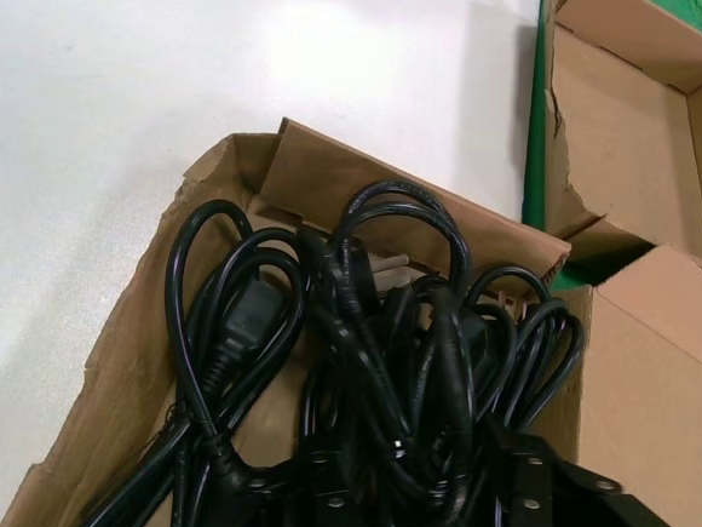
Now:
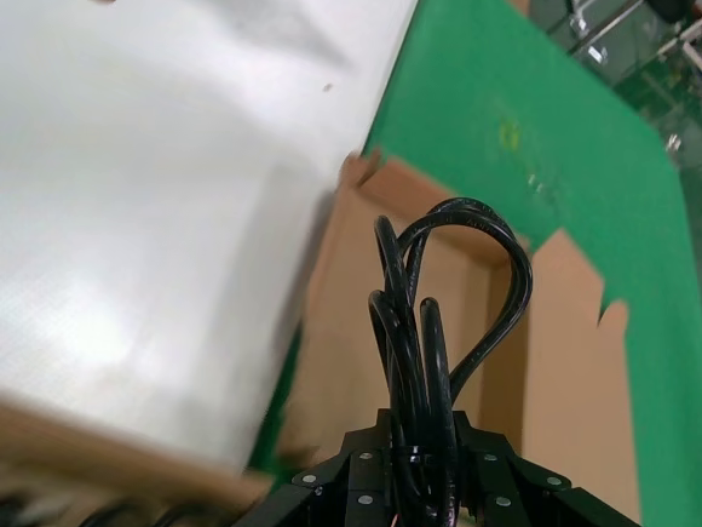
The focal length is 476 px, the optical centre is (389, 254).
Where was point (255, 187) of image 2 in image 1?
[461, 22]
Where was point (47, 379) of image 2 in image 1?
hidden
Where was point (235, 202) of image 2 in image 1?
[448, 36]
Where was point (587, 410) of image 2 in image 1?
out of view
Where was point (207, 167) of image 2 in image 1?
[416, 5]
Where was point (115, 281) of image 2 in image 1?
[372, 102]
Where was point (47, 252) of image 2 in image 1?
[314, 78]
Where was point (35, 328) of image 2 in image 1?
hidden
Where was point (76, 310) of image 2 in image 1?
[349, 126]
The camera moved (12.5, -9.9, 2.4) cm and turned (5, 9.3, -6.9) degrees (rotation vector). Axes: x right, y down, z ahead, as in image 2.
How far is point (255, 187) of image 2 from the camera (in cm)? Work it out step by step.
In image 1: (461, 22)
Lens distortion: small
Without the rotation = (461, 22) rotated by (-5, -9.3, 6.9) degrees = (406, 80)
Parallax in x = 406 - 255 = 151 px
Pixels from centre = 406 - 389 = 17 px
Depth = (focal length · move right - pixels from centre · move ahead) / parallax = (476 · 12.5 - 17 · 2.4) / 151 = (5950 - 40.8) / 151 = 5909.2 / 151 = 39.1 cm
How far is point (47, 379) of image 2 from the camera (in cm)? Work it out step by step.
In image 1: hidden, so can't triangulate
Estimated depth ≈ 27.2 cm
